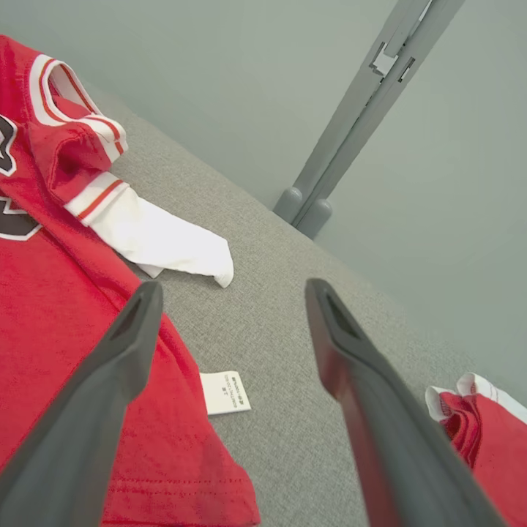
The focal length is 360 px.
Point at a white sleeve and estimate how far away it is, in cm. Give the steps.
Pixel: (159, 240)
Edge pixels: (101, 210), (231, 281)
Apparent size = √((231 − 101)² + (281 − 210)²) = 148 px
Actual size ≈ 10.2 cm
Depth = focal length × actual size ÷ apparent size = 360 × 10.2 ÷ 148 = 24.8 cm
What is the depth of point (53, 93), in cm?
26.1
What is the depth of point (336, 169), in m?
0.613
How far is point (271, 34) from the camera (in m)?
0.553
